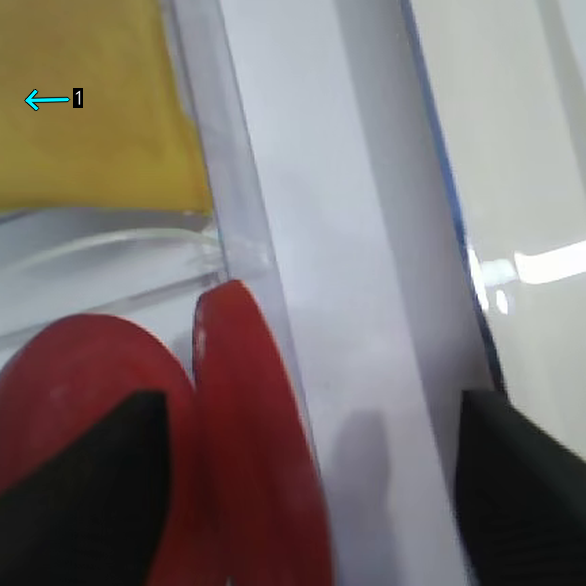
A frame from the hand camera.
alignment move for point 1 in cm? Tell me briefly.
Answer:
Shift 6.2 centimetres left and 5.5 centimetres up.
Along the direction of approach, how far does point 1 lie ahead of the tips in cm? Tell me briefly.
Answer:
4.6 centimetres more.
